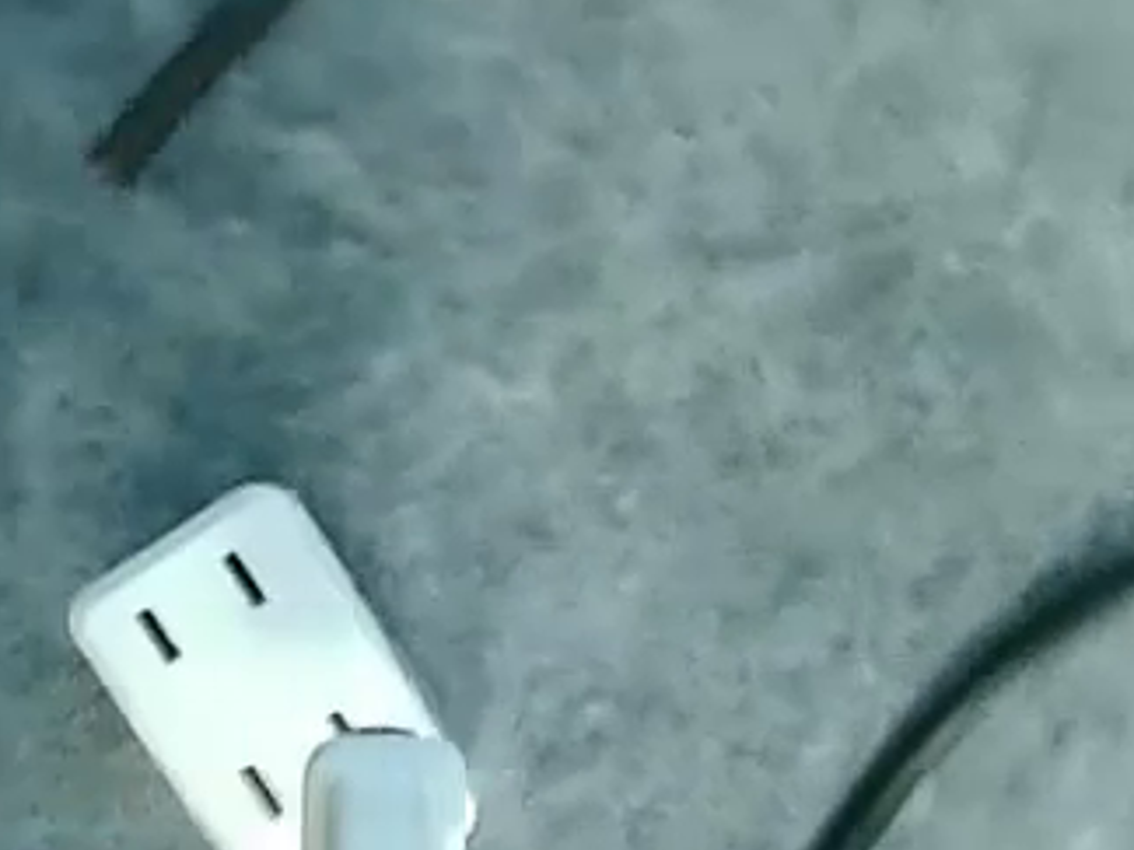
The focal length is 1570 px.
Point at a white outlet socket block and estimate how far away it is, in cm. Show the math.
Position in the image: (236, 641)
Edges: (157, 761), (374, 619)
Size in pixels = sqrt((374 - 157)**2 + (761 - 619)**2) = 259 px
Real size ~ 3.1 cm
Distance from the camera = focal length * real size / size in pixels = 1570 * 3.1 / 259 = 18.8 cm
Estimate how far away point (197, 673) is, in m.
0.188
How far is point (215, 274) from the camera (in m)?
0.199
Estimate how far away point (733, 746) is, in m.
0.201
